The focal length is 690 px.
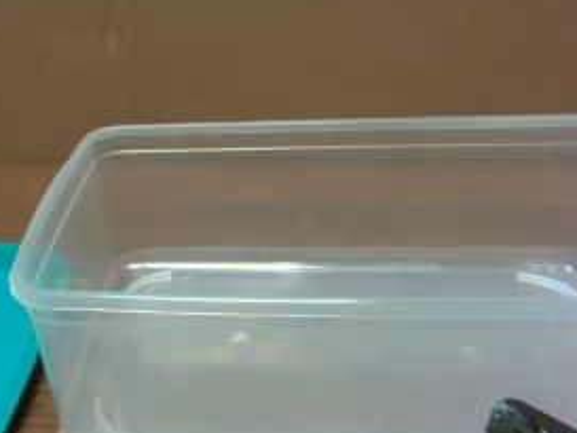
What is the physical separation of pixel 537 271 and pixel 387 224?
94 mm

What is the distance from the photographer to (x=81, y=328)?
0.27 meters

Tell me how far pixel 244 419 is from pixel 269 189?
17.5 centimetres

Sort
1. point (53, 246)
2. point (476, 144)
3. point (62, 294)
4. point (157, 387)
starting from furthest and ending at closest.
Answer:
point (476, 144) → point (53, 246) → point (157, 387) → point (62, 294)

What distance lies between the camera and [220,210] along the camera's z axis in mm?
451

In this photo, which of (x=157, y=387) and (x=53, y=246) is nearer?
(x=157, y=387)

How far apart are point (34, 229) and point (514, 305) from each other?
0.20 metres

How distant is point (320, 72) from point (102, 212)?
25.7cm

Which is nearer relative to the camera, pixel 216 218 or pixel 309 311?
pixel 309 311

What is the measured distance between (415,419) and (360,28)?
1.184 feet

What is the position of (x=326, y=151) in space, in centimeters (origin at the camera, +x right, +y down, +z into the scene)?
(2.1, -4.1, 43.3)

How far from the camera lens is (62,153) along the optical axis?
0.63 metres

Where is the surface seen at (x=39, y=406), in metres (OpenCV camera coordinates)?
(-0.131, 0.101, 0.348)

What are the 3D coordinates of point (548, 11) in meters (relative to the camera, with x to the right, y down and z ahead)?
(0.198, -0.160, 0.574)

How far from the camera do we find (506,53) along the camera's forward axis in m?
0.59

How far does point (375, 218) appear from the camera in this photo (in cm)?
46.2

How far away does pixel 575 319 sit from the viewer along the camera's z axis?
27.7 centimetres

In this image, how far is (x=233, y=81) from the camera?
0.60m

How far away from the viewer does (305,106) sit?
611 millimetres

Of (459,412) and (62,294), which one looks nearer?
(62,294)

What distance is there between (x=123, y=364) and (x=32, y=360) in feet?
0.35

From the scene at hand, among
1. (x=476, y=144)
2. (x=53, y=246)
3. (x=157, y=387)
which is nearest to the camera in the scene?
(x=157, y=387)

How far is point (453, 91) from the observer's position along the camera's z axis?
0.61 metres
